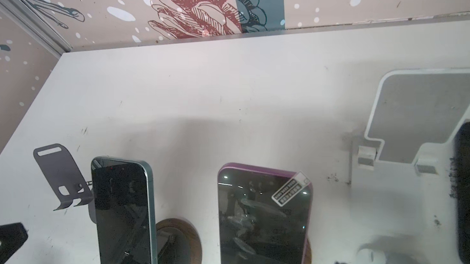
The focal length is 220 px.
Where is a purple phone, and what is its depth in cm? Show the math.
Position in the image: (262, 221)
Endpoints: (220, 236), (305, 247)
Size in the image = √((305 − 220)² + (247 − 236)²) = 86 px
Physical size ≈ 7.1 cm
Distance = focal length × physical size / size in the image = 220 × 7.1 / 86 = 18.2 cm
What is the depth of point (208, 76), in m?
0.40
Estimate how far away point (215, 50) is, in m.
0.42
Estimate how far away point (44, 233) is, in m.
0.37
